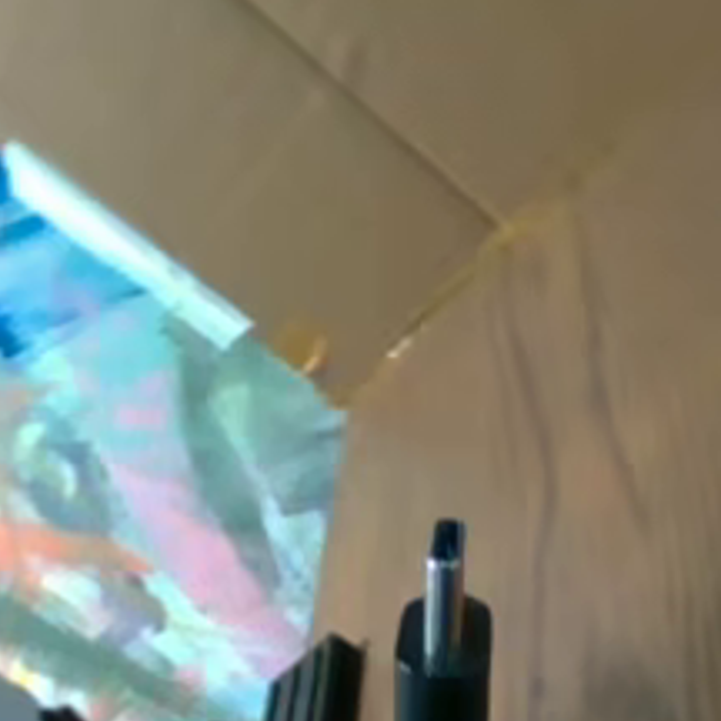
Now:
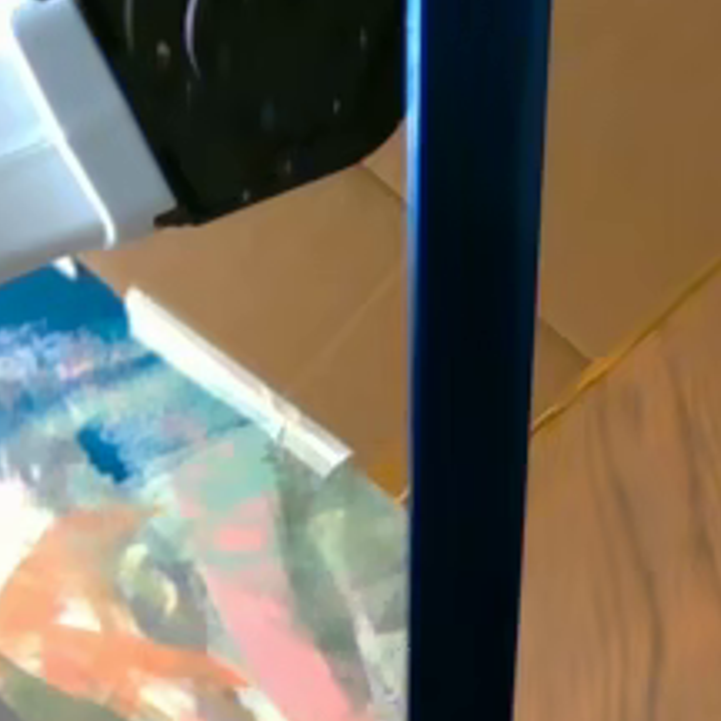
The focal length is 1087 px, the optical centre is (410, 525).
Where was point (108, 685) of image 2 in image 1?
[9, 574]
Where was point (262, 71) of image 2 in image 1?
moved
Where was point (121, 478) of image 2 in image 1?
[11, 353]
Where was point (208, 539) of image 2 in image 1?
[106, 418]
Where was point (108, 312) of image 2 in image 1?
out of view
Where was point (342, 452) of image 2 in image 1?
[242, 323]
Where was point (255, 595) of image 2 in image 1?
[157, 478]
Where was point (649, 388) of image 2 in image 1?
[555, 248]
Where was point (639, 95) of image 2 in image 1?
out of view
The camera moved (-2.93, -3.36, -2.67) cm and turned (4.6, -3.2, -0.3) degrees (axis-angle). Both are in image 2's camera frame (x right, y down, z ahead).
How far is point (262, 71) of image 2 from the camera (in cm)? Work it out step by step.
Same point in image 1: it moved, so can't triangulate
Depth by eye ≈ 21.8 cm
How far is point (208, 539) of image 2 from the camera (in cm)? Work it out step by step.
Same point in image 1: (106, 418)
Lens distortion: small
Corrected for the turn = (106, 418) rotated by (-4.6, 3.2, 0.3) degrees = (172, 505)
Shift in x = 172 - 208 = -36 px
Pixels from centre = 172 - 410 = -238 px
Depth = (focal length * move right - pixels from centre * move ahead) / shift = (1087 * (-2.93) - (-238) * (-2.67)) / (-36) = (-3184.91 - 635.46) / (-36) = -3820.37 / (-36) = 106.1 cm
